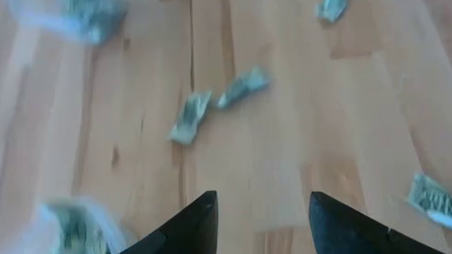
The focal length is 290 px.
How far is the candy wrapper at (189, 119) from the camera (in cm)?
27.4
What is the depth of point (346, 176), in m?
0.222
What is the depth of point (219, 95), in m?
0.279
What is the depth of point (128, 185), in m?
0.269
